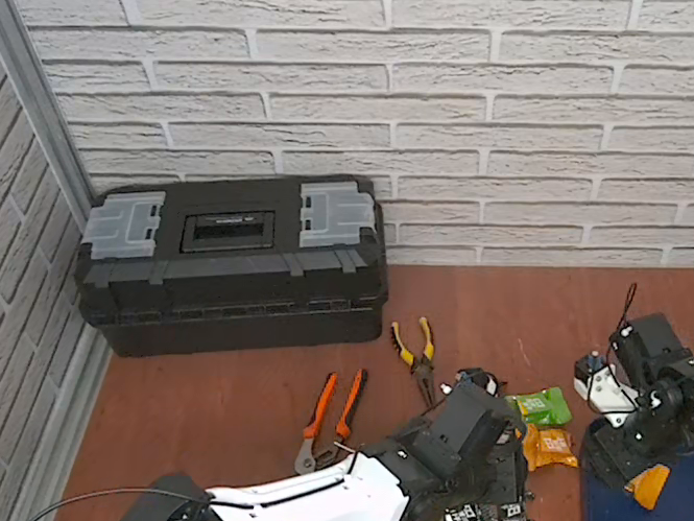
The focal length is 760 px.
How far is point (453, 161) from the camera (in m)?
1.116
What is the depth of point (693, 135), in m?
1.082
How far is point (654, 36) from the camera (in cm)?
96.5
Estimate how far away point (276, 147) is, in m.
1.099
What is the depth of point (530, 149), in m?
1.105
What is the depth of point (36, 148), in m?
1.040
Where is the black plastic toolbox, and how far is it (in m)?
(211, 264), 0.994 m
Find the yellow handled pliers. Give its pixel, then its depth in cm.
(430, 346), 111.6 cm
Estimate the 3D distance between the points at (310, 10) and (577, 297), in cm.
57.6
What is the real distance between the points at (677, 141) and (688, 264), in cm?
24.1
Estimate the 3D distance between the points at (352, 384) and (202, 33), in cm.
49.8
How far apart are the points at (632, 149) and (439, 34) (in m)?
0.330
